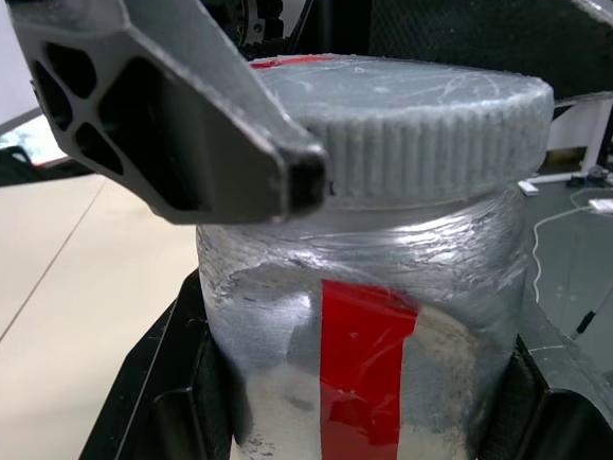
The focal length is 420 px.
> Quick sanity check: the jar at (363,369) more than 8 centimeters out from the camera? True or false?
False.
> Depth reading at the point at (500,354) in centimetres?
6.1 centimeters.
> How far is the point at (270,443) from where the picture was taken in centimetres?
6.8 centimeters.
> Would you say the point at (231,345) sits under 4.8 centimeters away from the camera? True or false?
False.
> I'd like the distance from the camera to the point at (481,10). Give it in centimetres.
6.2 centimeters.
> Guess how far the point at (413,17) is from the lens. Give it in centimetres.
7.0 centimeters.
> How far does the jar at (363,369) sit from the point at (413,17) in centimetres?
5.8 centimeters.
